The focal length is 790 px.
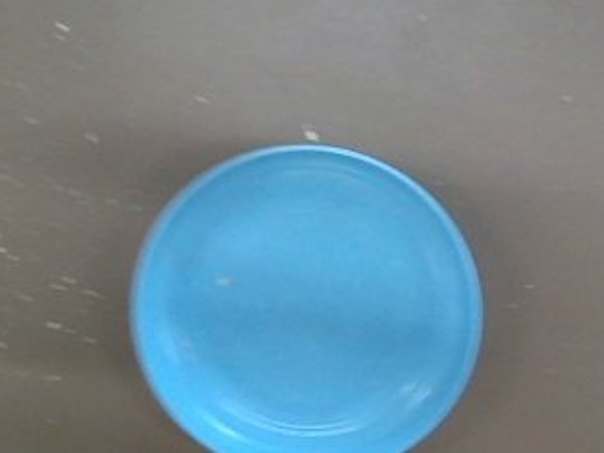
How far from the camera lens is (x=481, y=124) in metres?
0.45

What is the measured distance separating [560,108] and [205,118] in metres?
0.21

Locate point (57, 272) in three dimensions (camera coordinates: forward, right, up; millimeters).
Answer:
(480, -147, -27)

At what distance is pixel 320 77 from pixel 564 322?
21.0 centimetres

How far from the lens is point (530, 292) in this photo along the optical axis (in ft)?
1.55

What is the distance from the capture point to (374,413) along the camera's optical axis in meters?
0.48

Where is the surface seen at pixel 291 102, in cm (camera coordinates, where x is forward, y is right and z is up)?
(45.5, -0.5, 7.3)

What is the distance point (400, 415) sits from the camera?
1.553 ft

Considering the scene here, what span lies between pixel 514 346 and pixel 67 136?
29.6cm

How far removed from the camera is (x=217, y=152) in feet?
1.52

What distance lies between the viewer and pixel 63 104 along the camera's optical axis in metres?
0.46

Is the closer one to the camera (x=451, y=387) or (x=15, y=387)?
(x=451, y=387)

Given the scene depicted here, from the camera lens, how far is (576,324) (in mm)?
475

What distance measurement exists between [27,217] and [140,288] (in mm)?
85

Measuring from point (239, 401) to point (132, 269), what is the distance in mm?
103

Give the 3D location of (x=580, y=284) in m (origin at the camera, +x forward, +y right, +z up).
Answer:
(0.470, 0.170, -0.035)

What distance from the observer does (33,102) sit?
460 millimetres

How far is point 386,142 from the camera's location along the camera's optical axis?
45.7 centimetres

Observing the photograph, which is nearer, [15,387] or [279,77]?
[279,77]

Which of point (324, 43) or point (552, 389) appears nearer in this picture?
point (324, 43)

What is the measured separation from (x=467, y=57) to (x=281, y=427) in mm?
247
